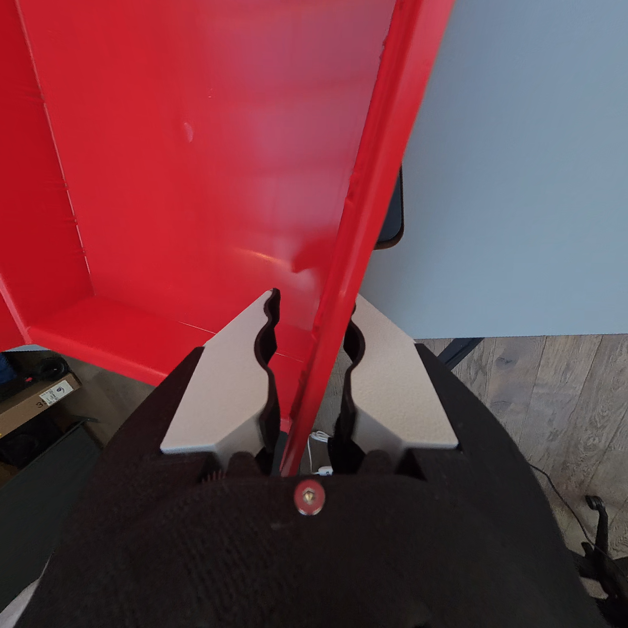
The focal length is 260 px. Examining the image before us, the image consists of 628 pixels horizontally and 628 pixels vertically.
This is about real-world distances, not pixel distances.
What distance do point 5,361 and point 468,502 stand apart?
8.225 feet

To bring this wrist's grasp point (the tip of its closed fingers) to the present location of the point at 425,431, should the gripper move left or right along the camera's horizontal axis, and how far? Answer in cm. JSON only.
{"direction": "right", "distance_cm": 2.9}

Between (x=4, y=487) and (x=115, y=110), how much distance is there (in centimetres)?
283.8

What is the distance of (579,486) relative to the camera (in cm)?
131.5

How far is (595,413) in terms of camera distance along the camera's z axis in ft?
3.622

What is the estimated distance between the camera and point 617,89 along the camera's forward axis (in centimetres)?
10.1

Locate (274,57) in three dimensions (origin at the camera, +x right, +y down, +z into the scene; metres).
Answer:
(-0.018, -0.116, 0.119)

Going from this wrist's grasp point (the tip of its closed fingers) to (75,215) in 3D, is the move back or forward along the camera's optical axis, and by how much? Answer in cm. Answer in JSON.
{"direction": "forward", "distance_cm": 3.4}

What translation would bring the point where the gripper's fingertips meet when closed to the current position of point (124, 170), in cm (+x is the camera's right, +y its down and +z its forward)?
(-11.5, -7.6, 1.0)

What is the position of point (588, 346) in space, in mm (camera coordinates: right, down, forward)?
(1022, 120, 980)

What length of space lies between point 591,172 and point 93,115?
0.256m

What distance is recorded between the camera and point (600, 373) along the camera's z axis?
101.9 cm

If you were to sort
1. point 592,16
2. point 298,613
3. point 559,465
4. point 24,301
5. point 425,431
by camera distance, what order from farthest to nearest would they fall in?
point 559,465, point 24,301, point 592,16, point 425,431, point 298,613

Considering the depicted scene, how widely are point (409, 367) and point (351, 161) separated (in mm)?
104

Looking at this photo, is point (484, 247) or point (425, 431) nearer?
point (425, 431)

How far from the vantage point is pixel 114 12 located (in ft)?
0.411

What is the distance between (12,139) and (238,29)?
0.141 meters

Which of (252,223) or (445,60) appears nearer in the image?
(445,60)

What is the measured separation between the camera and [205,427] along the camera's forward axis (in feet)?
0.219

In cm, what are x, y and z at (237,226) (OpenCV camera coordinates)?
(-4.7, -5.4, 16.2)

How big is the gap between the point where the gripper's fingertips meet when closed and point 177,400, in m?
0.095

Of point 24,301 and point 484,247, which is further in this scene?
point 24,301

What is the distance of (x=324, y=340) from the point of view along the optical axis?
0.293 ft

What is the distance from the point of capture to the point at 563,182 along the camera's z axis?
4.65 inches

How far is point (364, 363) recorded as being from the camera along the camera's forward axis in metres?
0.086

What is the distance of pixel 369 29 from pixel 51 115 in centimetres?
18.5

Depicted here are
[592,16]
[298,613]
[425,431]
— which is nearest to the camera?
[298,613]
